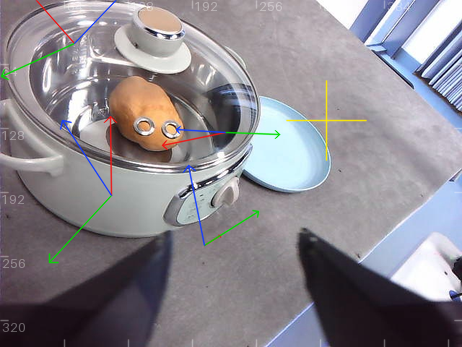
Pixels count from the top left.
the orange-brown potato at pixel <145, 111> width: 9 cm
